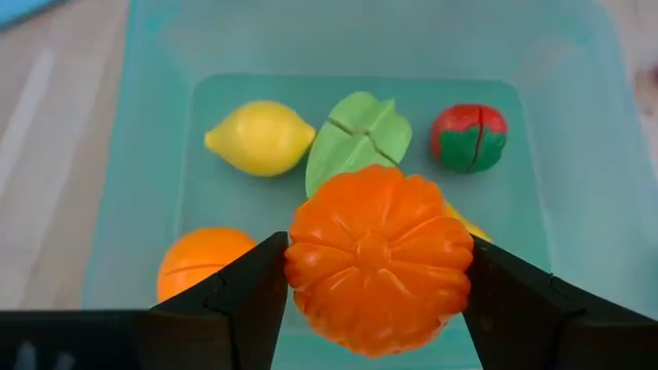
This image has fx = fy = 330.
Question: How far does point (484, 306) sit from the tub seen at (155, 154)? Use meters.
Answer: 0.185

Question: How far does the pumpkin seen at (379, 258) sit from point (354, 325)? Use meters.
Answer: 0.016

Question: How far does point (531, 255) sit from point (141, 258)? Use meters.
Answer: 0.235

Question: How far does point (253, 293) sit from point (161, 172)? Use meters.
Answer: 0.158

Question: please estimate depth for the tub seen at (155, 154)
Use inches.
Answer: 7.5

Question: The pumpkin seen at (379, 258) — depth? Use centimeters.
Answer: 7.2

